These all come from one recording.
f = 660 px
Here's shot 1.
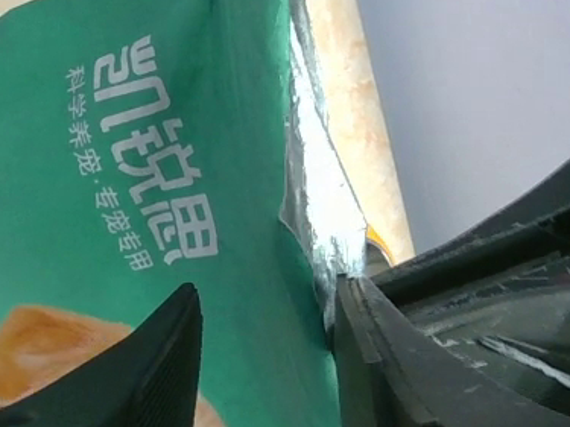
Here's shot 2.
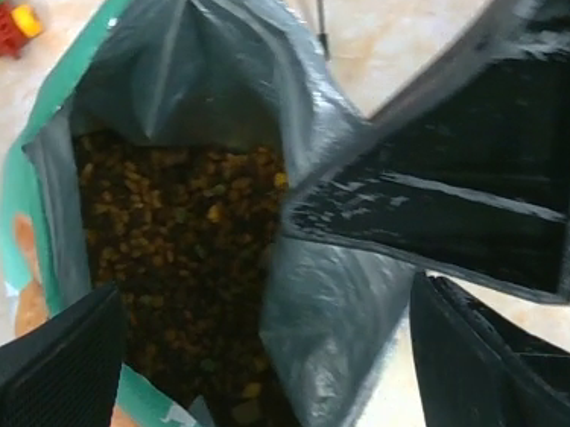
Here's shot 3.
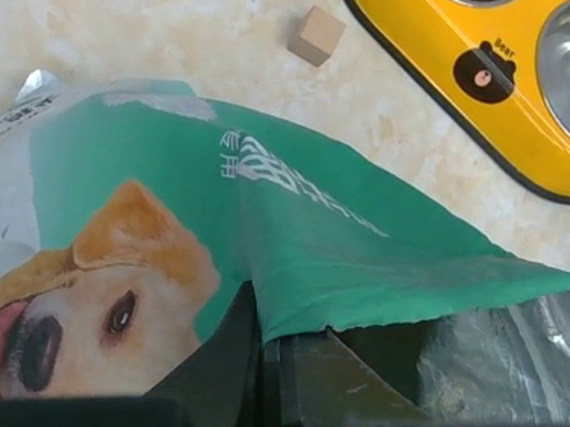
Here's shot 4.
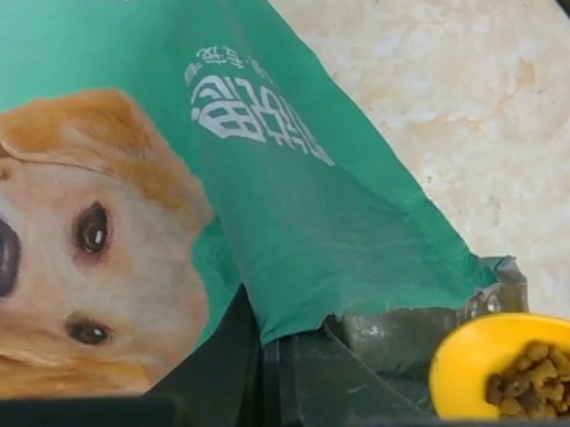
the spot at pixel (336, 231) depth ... 147 mm.
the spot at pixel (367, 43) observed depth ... 440 mm.
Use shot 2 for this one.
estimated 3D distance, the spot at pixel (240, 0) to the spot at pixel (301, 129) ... 44 mm.
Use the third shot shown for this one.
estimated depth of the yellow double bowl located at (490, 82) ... 536 mm.
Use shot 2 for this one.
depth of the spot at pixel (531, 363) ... 95 mm.
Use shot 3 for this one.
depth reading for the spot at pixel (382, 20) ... 543 mm.
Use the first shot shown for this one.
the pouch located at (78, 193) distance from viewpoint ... 176 mm.
